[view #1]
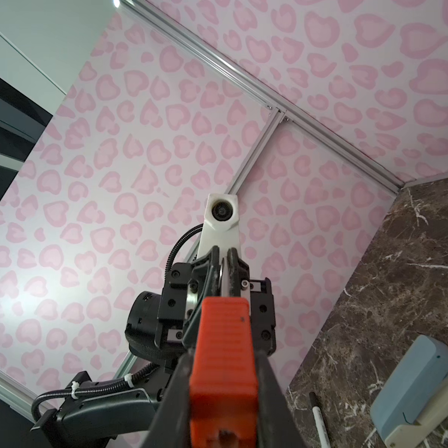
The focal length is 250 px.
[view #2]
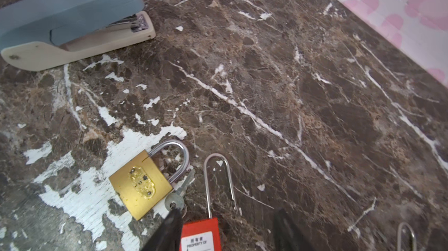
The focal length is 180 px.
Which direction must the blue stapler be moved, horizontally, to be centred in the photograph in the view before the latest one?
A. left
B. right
A.
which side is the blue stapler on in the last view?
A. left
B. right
A.
